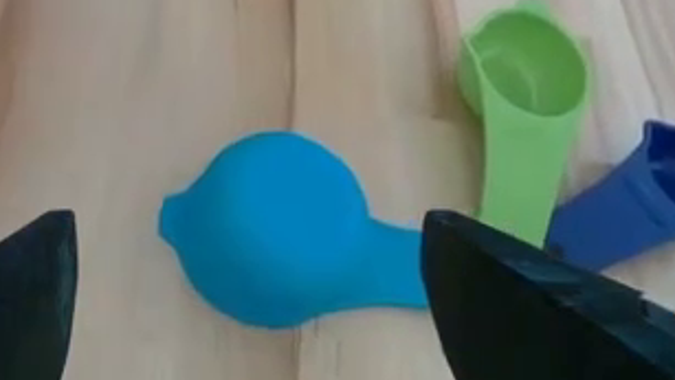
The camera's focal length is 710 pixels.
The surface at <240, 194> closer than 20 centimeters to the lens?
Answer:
no
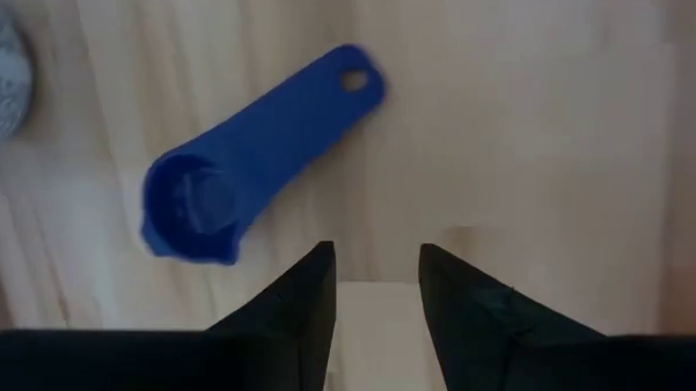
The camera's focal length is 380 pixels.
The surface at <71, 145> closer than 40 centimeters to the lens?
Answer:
yes
